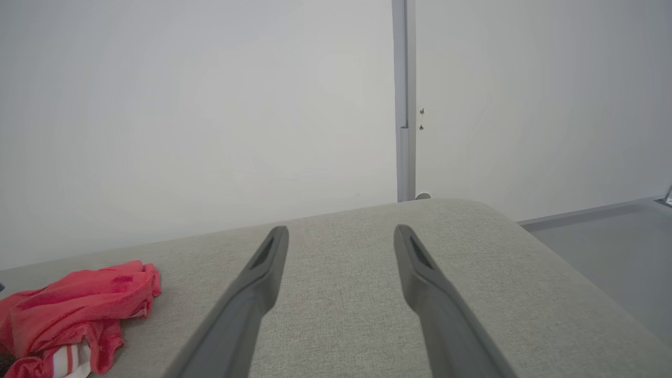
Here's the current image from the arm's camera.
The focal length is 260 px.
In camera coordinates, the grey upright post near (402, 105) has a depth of 60.4 cm.
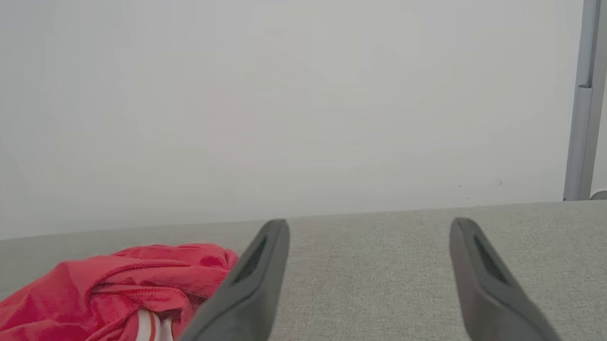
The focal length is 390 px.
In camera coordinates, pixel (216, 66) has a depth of 65.3 cm.
